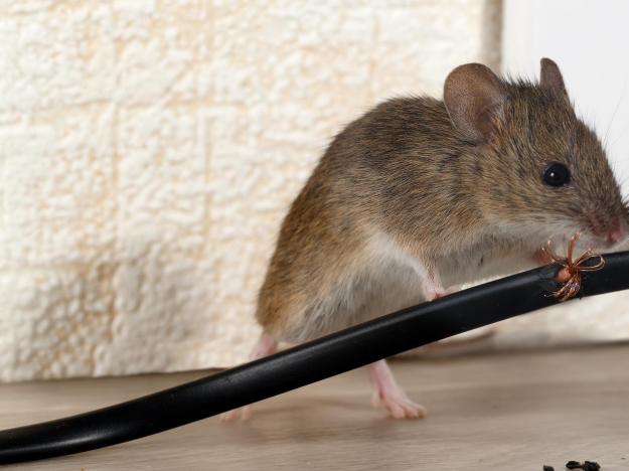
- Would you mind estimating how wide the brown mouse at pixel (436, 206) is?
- The brown mouse at pixel (436, 206) has a width of 3.3 cm.
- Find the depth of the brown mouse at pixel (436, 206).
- The brown mouse at pixel (436, 206) sits 25.5 cm from the camera.
